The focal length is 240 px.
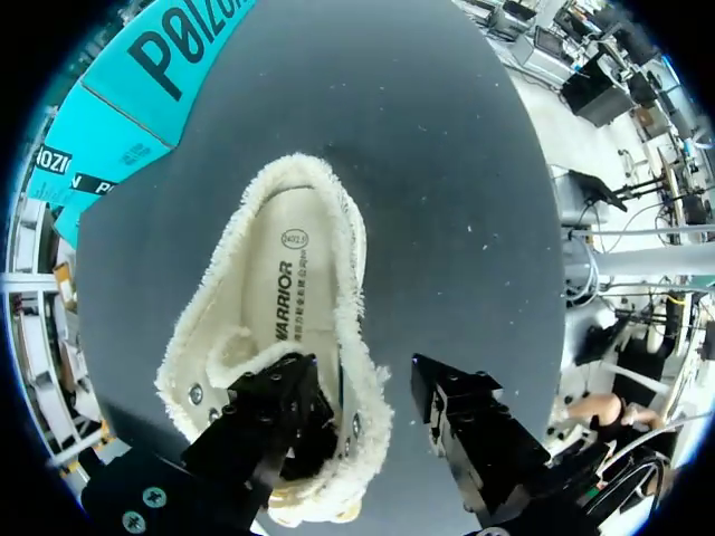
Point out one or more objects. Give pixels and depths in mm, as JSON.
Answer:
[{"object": "insole", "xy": [296, 280], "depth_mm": 113}]

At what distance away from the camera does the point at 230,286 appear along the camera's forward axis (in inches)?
4.02

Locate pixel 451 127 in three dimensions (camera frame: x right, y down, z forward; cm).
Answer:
(7.4, -12.5, 16.3)

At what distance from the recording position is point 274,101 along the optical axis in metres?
0.162

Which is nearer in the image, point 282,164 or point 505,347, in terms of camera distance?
point 282,164

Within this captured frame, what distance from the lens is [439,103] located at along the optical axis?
0.534 ft

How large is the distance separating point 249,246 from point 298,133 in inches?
4.37

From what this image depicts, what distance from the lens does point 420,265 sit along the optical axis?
162 millimetres

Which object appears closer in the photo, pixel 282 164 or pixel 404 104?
pixel 282 164

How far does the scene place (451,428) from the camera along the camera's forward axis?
60 mm

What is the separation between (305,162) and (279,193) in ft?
0.071

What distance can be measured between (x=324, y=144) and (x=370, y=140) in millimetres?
36

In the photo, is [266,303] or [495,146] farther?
[495,146]

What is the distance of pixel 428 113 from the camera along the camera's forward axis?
16.3 cm

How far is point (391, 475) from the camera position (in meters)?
0.159

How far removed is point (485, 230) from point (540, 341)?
0.373ft

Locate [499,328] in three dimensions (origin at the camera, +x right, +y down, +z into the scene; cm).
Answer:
(10.8, 4.3, 16.2)

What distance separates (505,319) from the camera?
6.39 inches
